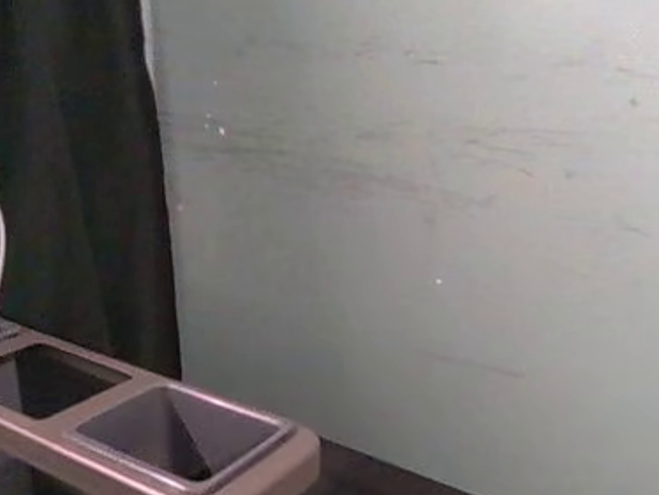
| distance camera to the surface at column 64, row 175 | 92.5 centimeters |
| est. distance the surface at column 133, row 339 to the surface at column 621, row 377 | 65.8 centimeters |
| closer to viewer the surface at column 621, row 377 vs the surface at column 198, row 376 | The surface at column 621, row 377 |
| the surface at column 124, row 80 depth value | 92.1 centimeters |
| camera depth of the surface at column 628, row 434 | 69.3 centimeters |
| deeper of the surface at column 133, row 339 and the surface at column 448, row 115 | The surface at column 133, row 339 |
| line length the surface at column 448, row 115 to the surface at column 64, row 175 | 51.1 centimeters |
